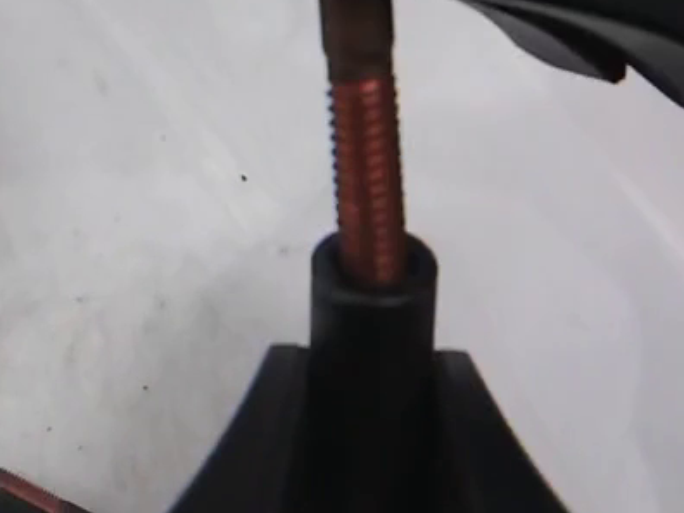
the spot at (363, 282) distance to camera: 3.8 in
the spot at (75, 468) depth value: 11.3 in
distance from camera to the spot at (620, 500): 15.7 in
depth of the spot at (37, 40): 14.8 in
